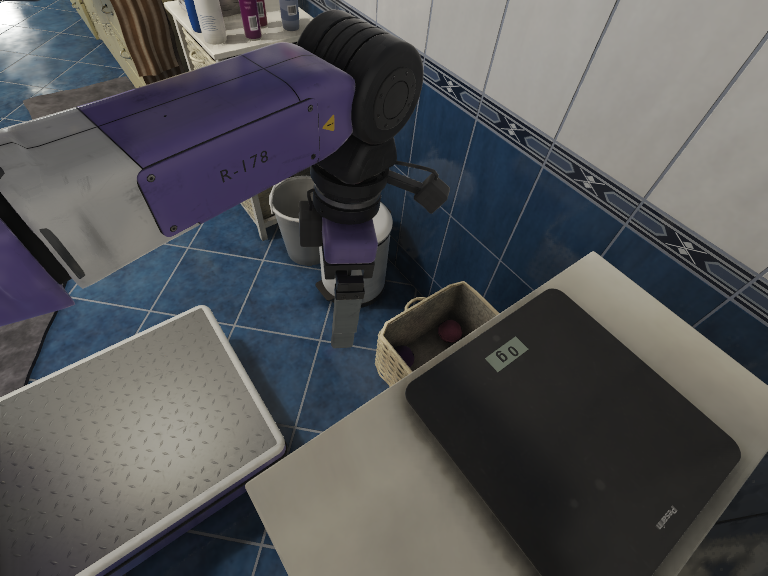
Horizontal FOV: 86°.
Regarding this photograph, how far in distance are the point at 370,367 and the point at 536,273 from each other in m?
0.619

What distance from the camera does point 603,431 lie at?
0.494 metres

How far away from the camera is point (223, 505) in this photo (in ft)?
3.379

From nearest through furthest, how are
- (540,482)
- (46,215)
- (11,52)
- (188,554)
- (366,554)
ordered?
1. (46,215)
2. (366,554)
3. (540,482)
4. (188,554)
5. (11,52)

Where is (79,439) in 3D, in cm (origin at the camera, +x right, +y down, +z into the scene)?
(-72.6, 36.1, 97.9)

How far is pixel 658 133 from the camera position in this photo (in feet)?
2.120

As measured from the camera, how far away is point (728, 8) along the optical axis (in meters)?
0.518

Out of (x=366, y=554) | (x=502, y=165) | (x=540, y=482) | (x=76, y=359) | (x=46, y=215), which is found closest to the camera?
(x=46, y=215)

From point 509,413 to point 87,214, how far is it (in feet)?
1.522

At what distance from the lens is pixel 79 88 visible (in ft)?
7.135

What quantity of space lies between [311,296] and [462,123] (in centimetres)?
81.0

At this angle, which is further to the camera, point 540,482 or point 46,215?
point 540,482

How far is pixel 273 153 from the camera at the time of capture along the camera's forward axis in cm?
24.8

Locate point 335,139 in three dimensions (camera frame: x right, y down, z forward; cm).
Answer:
(-3.3, -10.2, 28.3)

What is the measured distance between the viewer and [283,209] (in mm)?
1523

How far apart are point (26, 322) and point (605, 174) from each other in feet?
5.644

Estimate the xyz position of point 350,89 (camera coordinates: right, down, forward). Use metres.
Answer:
(-0.022, -0.128, 0.265)

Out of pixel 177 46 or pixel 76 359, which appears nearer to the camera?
pixel 76 359

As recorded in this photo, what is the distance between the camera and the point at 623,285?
666mm

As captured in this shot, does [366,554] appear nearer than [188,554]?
Yes

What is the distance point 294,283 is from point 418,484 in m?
1.152

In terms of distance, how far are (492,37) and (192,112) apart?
78.8 centimetres

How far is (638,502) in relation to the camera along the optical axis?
1.475 feet
